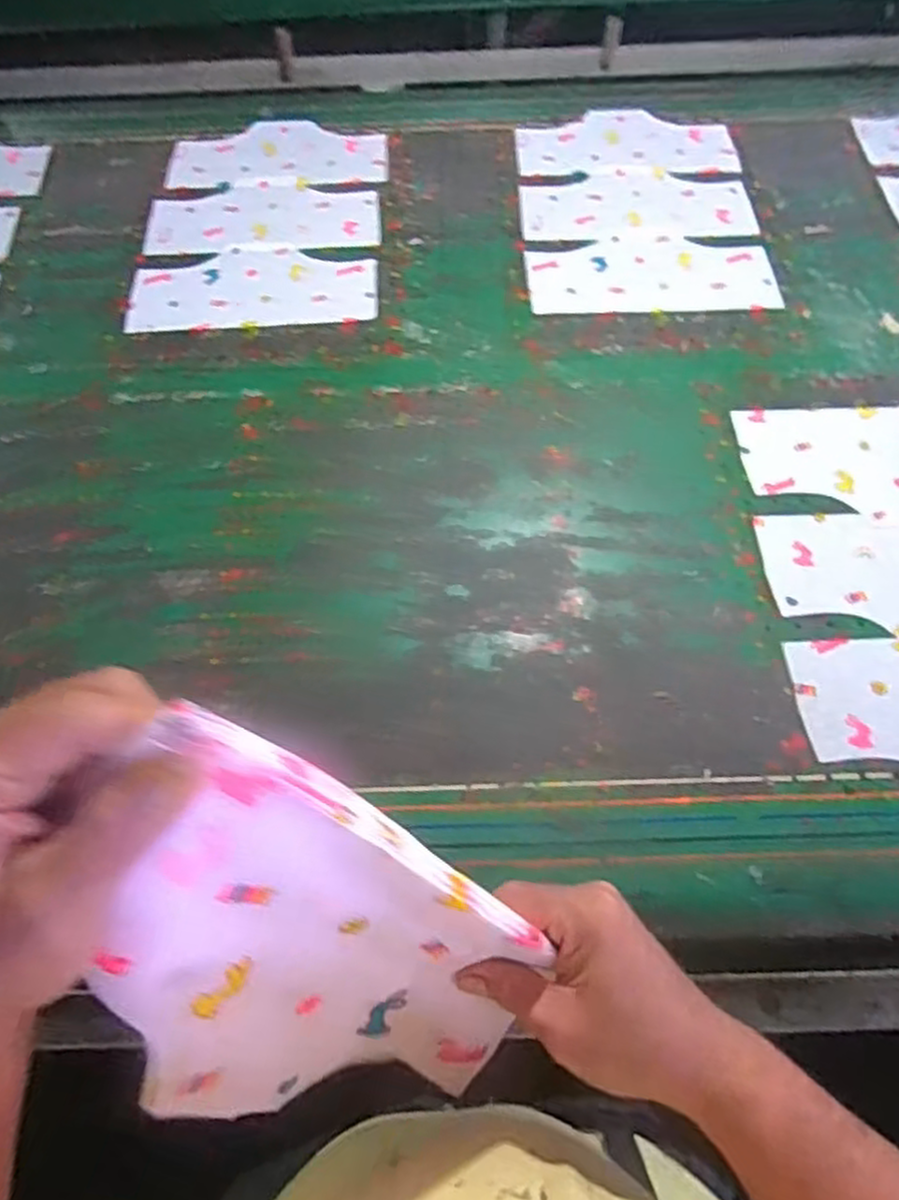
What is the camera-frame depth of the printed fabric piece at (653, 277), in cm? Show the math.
Edges: (525, 280), (775, 275)
Physical span across the line of sight ≈ 31.8 cm
Span in the image = √((775 - 525)² + (280 - 275)²) = 250 px
Focal length ≈ 730 px
Depth = focal length · physical span / span in the image = 730 · 31.8 / 250 = 92.9 cm
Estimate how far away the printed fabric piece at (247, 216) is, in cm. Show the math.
Edges: (147, 224), (379, 215)
Physical span across the line of sight ≈ 32.2 cm
Span in the image = √((379 - 147)² + (224 - 215)²) = 232 px
Depth = focal length · physical span / span in the image = 730 · 32.2 / 232 = 101.3 cm
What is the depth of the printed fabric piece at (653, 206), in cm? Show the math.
Edges: (519, 209), (751, 203)
Physical span across the line of sight ≈ 31.8 cm
Span in the image = √((751 - 519)² + (209 - 203)²) = 232 px
Depth = focal length · physical span / span in the image = 730 · 31.8 / 232 = 100.1 cm
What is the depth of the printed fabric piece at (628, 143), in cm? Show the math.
Edges: (515, 145), (732, 140)
Physical span across the line of sight ≈ 31.7 cm
Span in the image = √((732 - 515)² + (145 - 140)²) = 217 px
Depth = focal length · physical span / span in the image = 730 · 31.7 / 217 = 106.6 cm
